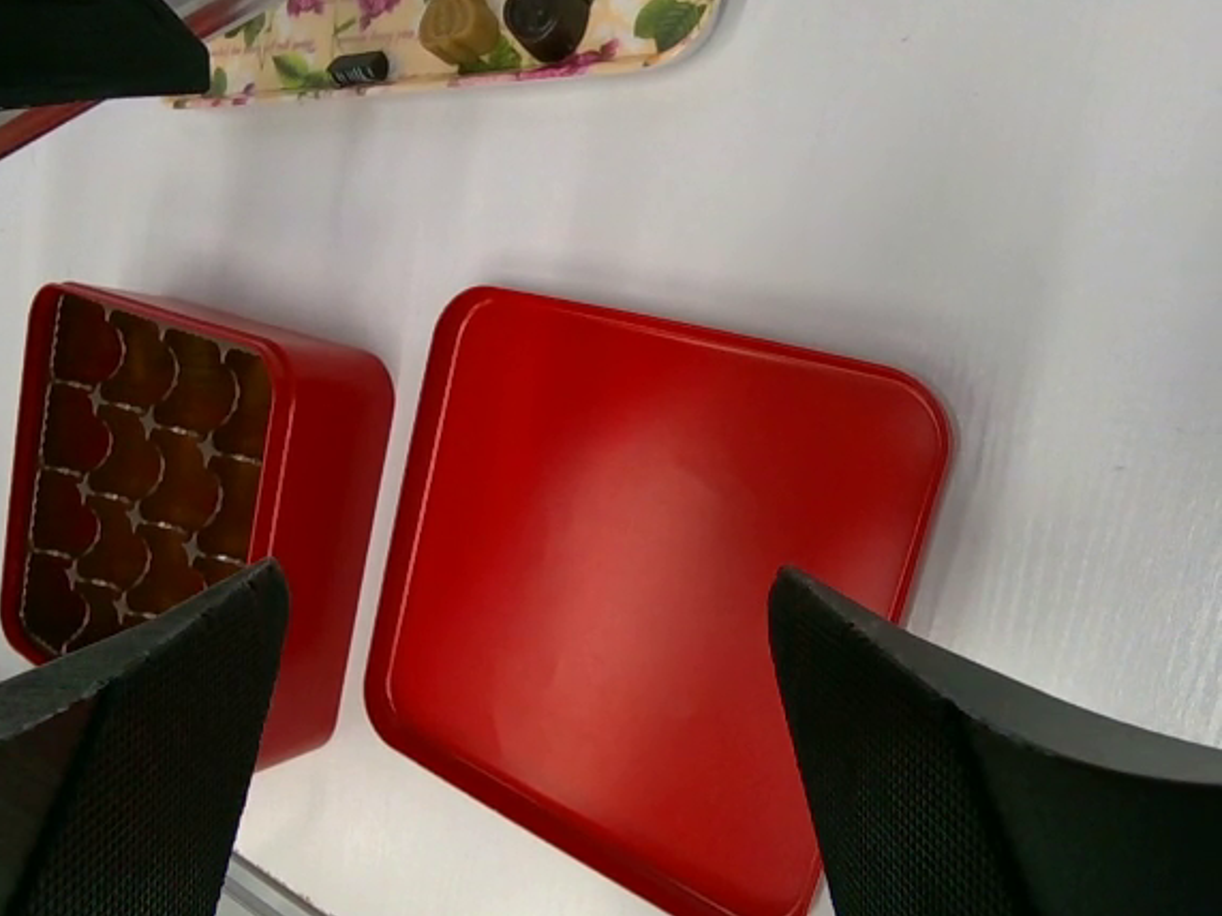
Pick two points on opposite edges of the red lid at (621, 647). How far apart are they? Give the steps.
Real size ≈ 18.9 cm
Edge pixels: (566, 847), (710, 330)
Size in pixels = √((710 - 566)² + (847 - 330)²) = 537 px
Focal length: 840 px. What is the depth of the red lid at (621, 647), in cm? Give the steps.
Distance = focal length × real size / size in pixels = 840 × 18.9 / 537 = 29.6 cm
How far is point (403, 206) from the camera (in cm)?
33.9
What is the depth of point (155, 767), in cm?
9.8
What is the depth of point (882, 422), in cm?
24.0
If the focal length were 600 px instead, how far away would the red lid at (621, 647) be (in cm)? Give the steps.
Distance = focal length × real size / size in pixels = 600 × 18.9 / 537 = 21.1 cm
